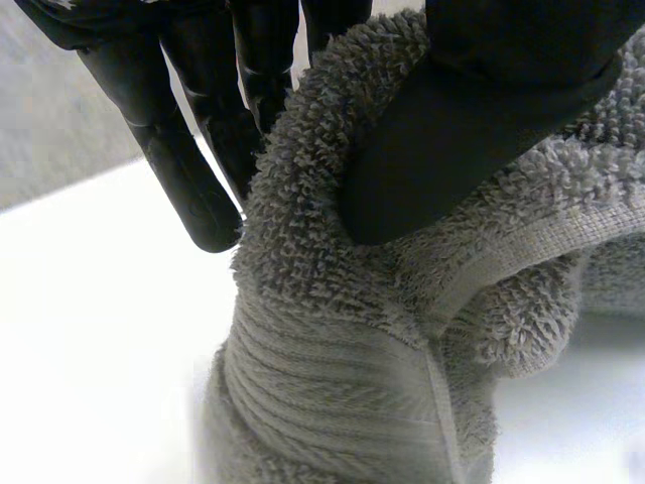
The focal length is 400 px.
In camera coordinates, pixel (89, 170) has a depth of 609 millimeters.
The distance between the lens and pixel (9, 328) is 334 millimeters.
The distance from the camera to pixel (125, 270) minus the distance to pixel (86, 351) comes out to 76 millimeters.
The camera depth at pixel (111, 351) is 281 millimeters.
